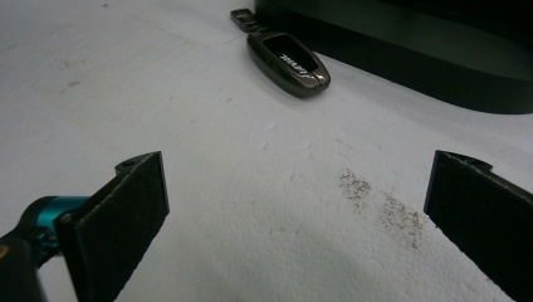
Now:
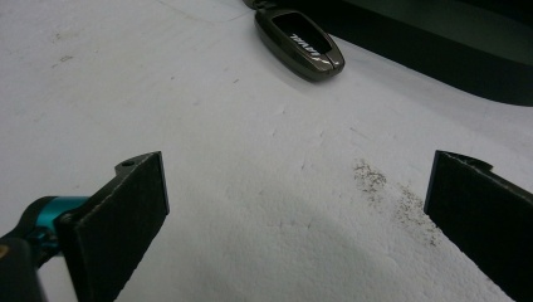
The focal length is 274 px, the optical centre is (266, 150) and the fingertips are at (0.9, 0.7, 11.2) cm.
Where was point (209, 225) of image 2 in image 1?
[203, 233]
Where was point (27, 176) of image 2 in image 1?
[36, 192]
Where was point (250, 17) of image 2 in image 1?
[243, 40]
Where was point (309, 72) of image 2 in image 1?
[298, 89]
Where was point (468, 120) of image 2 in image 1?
[449, 129]
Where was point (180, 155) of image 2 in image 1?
[177, 169]
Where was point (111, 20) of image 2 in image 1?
[115, 47]
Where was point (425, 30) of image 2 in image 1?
[404, 48]
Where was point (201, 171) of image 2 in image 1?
[197, 184]
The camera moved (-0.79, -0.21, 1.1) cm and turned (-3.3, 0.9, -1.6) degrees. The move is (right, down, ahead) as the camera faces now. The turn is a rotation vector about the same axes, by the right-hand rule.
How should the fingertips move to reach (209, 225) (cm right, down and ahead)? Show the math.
Match in image 1: (203, 233)
Lens distortion: small, but the point shifts too little to triangulate reliably
Estimated depth ≈ 12.7 cm
Right of the camera = (x - centre x) · depth / focal length = (209 - 266) · 12.7 / 274 = -2.6 cm
Down from the camera = (y - centre y) · depth / focal length = (225 - 150) · 12.7 / 274 = 3.5 cm
Offset = (right, down, depth) - fingertips = (-2.6, 3.5, 12.7) - (0.9, 0.7, 11.2) = (-3.5, 2.8, 1.5) cm
Between the fingers? no
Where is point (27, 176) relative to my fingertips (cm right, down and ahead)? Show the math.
Match in image 1: (36, 192)
Lens distortion: small
Without the rotation = (36, 192) rotated by (3.3, -0.9, 1.6) degrees = (29, 170)
Shift in y = 170 - 176 = -6 px, too small to triangulate
Estimated depth ≈ 13.9 cm
Right of the camera ≈ -12.3 cm
Down from the camera ≈ 1.3 cm
Offset = (right, down, depth) - fingertips = (-12.3, 1.3, 13.9) - (0.9, 0.7, 11.2) = (-13.2, 0.6, 2.7) cm
Between the fingers? no
